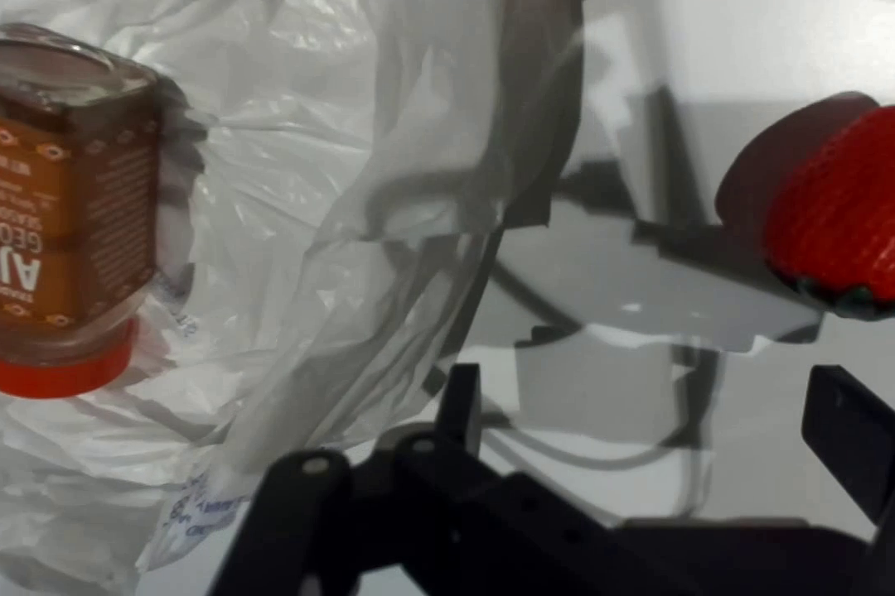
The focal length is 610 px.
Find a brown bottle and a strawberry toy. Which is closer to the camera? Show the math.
Brown bottle: pixel (76, 199), depth ~ 16.5 cm
Strawberry toy: pixel (881, 207), depth ~ 13.5 cm
Depths: 13.5 < 16.5
Answer: strawberry toy
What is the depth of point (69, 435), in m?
0.219
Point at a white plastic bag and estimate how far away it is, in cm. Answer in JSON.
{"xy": [428, 123], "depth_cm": 13.6}
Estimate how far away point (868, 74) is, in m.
0.156
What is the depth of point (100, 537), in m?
0.196
